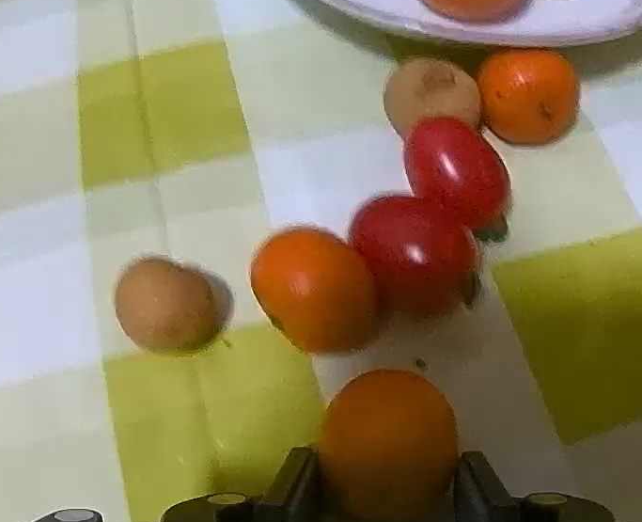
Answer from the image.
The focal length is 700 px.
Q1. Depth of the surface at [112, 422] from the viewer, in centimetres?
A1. 17.9

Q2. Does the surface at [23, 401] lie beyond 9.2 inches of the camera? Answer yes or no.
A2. no

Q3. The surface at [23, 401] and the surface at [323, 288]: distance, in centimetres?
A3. 9.1

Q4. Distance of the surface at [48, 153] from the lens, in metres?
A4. 0.226

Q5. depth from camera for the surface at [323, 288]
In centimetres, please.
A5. 17.0

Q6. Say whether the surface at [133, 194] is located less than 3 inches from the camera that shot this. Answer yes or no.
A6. no

